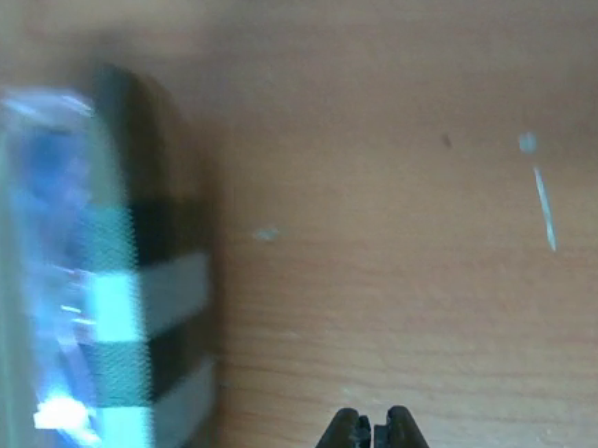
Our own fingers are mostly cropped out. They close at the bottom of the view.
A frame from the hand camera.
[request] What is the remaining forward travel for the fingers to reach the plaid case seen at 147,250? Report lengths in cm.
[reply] 4.7 cm more.
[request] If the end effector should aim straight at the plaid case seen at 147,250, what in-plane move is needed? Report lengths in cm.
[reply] Adjust 5.6 cm to the left and 1.0 cm up.
